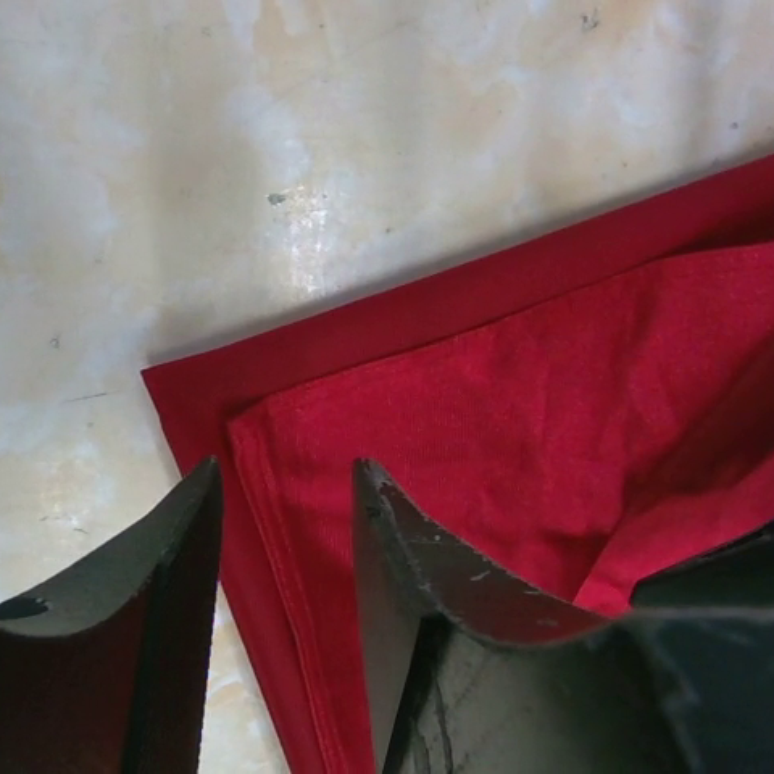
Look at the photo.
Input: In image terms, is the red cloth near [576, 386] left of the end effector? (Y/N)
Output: N
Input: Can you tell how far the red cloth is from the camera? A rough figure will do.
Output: 0.22 m
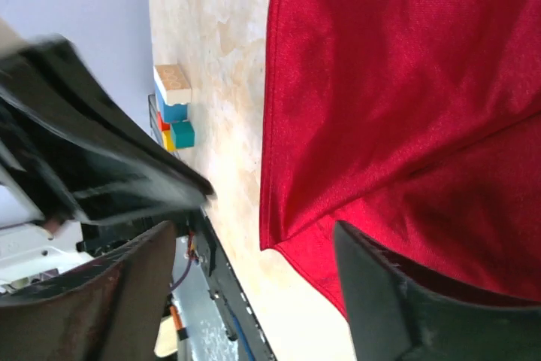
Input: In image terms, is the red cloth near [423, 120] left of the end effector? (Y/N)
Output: N
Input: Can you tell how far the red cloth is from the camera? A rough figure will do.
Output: 0.12 m
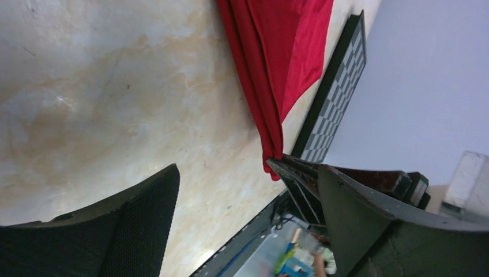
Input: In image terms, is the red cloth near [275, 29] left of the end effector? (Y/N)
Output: N
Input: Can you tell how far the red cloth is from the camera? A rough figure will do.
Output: 0.23 m
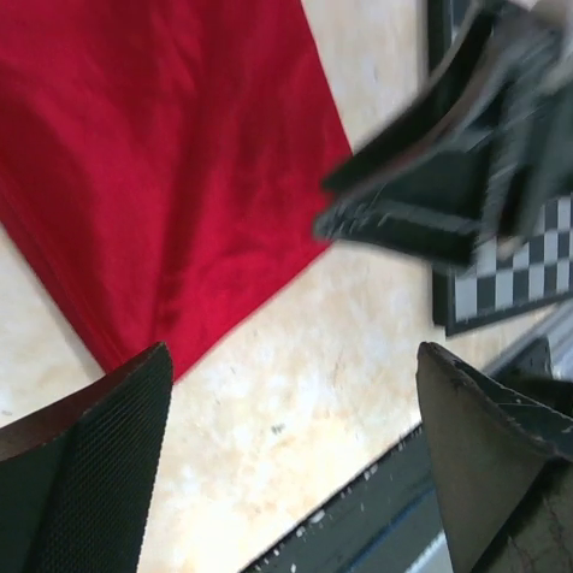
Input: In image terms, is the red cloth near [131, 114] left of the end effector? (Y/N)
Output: Y
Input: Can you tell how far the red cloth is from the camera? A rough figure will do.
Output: 0.28 m
